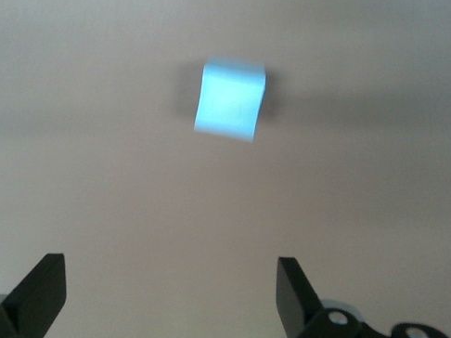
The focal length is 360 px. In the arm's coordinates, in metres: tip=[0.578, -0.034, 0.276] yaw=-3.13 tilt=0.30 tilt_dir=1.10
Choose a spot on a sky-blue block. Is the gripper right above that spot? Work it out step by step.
Sky-blue block: pixel (233, 84)
Going straight down, the gripper lands at: (213, 128)
Gap right in the image ≈ 0.019 m
Gap up in the image ≈ 0.046 m
Image right, in the arm's axes = (cos(yaw), sin(yaw)) = (cos(-3.13), sin(-3.13)) = (-1.000, -0.012)
Image up, in the arm's axes = (-sin(yaw), cos(yaw)) = (0.012, -1.000)
Move = gap right · image right + gap up · image up = 0.019 · (-1.000, -0.012) + 0.046 · (0.012, -1.000) = (-0.018, -0.046) m
New position = tip + move = (0.578, -0.034) + (-0.018, -0.046) = (0.560, -0.080) m
Length of the move = √((-0.018)² + (-0.046)²) = 0.049 m
Lined up (within 0.02 m)? 0.049 ≥ 0.02, so no
